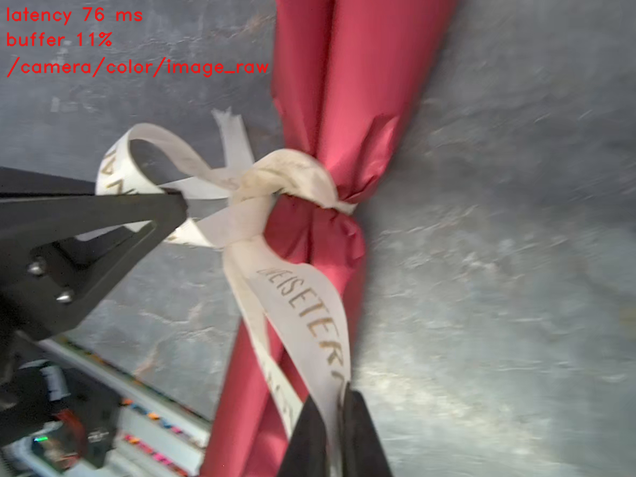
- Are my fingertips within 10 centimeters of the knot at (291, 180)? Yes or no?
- no
